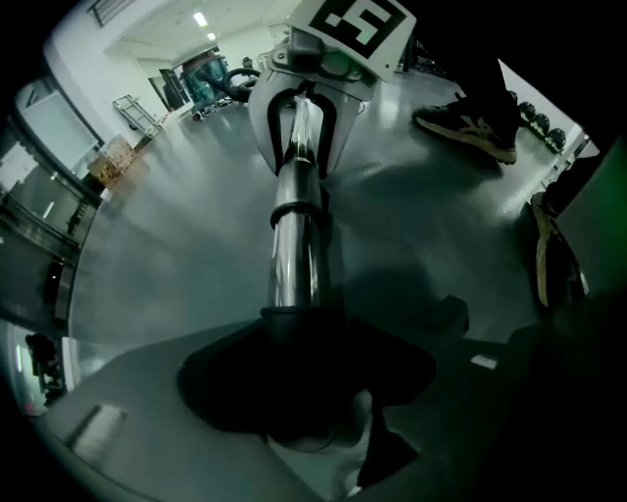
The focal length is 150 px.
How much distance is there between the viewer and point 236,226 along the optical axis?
0.635 ft

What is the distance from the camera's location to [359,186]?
0.20 meters

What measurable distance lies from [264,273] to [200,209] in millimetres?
190

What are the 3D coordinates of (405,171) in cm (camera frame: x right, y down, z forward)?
(14.9, -12.4, 20.4)

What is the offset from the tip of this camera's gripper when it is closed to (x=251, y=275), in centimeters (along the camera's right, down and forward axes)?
(-8.1, -2.1, 5.2)

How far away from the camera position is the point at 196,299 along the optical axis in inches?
6.15

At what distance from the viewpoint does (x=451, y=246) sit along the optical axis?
0.483 feet

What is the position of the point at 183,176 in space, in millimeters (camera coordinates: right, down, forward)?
(-351, -188, 298)

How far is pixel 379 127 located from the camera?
0.870 feet

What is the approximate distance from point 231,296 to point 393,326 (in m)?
0.18

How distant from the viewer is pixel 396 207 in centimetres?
17.8

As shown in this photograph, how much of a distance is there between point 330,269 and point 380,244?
6.4cm

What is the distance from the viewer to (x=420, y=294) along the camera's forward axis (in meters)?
0.13

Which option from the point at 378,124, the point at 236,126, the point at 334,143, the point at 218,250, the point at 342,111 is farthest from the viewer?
the point at 236,126

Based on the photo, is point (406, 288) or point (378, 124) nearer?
point (406, 288)

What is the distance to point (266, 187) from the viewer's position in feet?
0.72

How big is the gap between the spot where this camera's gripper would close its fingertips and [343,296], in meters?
0.04

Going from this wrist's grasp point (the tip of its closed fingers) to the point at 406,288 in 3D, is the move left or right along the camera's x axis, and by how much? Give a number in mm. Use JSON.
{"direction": "right", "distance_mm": 88}

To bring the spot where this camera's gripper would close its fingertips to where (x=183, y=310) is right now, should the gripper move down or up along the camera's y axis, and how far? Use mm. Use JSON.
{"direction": "down", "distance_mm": 32}

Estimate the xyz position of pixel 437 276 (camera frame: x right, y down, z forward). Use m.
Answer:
(0.139, 0.033, 0.137)

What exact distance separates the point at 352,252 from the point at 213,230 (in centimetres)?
20.1

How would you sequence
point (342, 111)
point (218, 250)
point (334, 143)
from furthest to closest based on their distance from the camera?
point (218, 250)
point (334, 143)
point (342, 111)

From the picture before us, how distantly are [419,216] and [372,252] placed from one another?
8.9 centimetres

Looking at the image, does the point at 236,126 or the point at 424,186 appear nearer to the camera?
the point at 424,186

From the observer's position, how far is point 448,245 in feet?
0.49

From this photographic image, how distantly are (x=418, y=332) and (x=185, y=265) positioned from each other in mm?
310

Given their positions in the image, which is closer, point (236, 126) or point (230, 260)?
point (230, 260)
